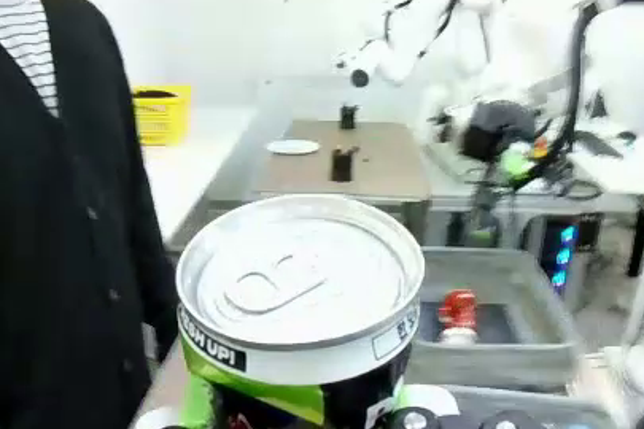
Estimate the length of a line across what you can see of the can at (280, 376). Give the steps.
Actual size ≈ 4.2 cm
Opposite edges: (194, 376), (403, 376)
Size in the image = 403 - 194 = 209 px
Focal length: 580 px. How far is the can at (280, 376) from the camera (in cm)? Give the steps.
Depth = focal length * actual size / size in the image = 580 * 4.2 / 209 = 11.7 cm
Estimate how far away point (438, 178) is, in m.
1.982
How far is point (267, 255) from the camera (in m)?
0.118
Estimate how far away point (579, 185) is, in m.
1.836
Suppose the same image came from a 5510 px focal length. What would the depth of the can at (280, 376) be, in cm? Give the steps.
Depth = focal length * actual size / size in the image = 5510 * 4.2 / 209 = 110.7 cm
